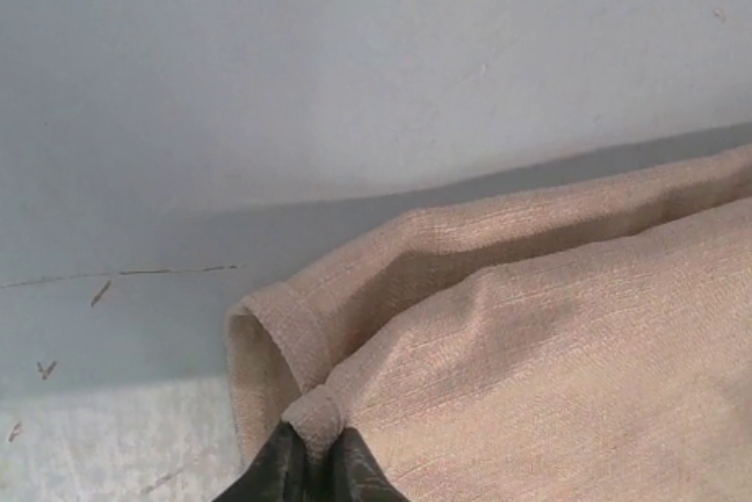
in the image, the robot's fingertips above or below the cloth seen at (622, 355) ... below
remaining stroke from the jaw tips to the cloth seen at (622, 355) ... 4.4 centimetres
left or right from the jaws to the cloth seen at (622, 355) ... right
